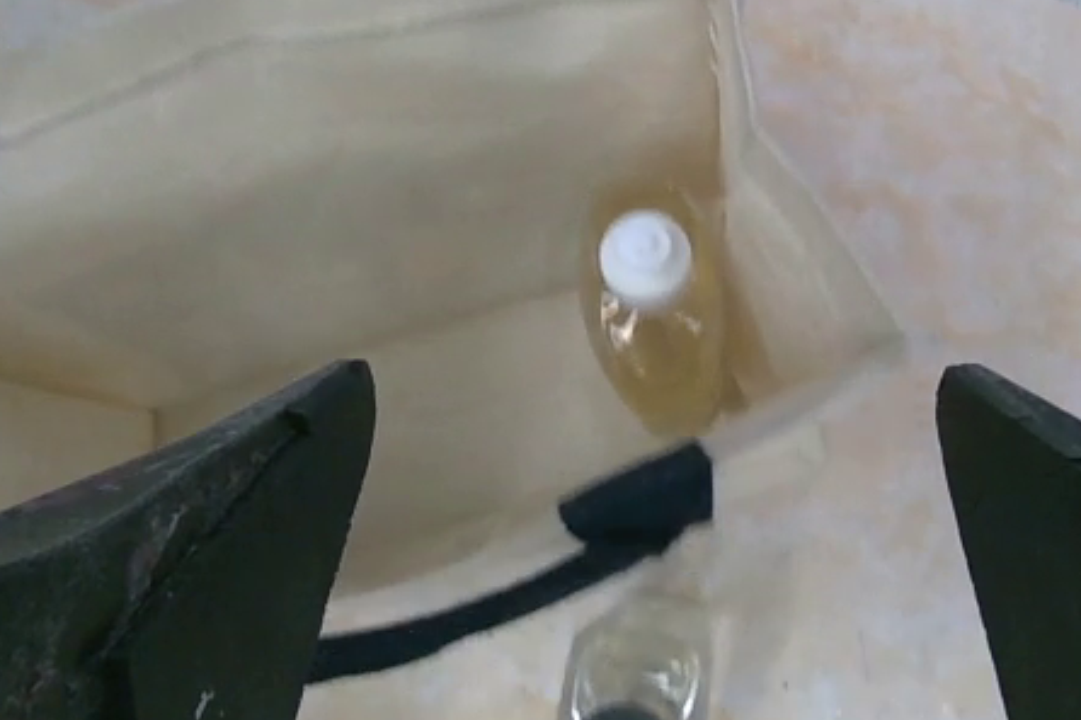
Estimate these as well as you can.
the canvas bag at (236,187) depth (from camera) = 0.334 m.
the white cap at (645,248) physical width = 0.030 m.
